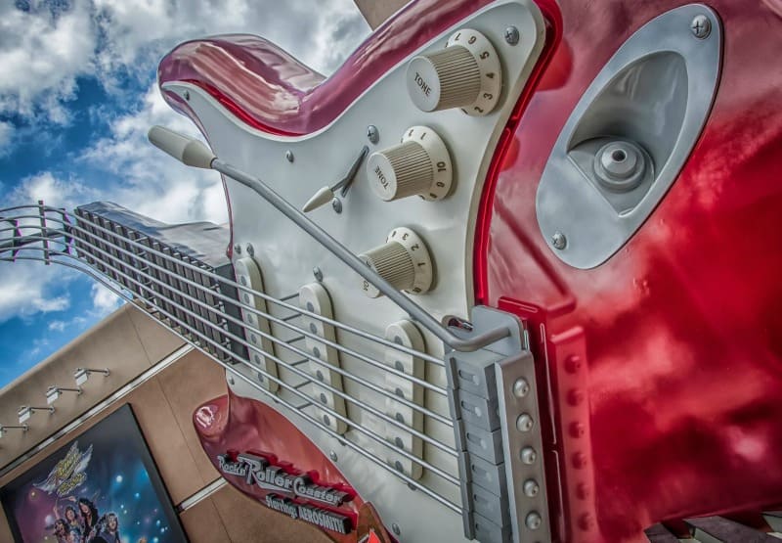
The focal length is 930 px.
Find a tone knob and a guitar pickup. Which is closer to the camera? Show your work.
Tone knob: pixel (457, 75), depth: about 352.8 cm
Guitar pickup: pixel (407, 393), depth: about 434.4 cm
Depths: 352.8 < 434.4
Closer: tone knob
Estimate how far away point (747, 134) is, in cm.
298.6
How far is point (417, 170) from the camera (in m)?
3.837
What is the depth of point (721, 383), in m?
3.149
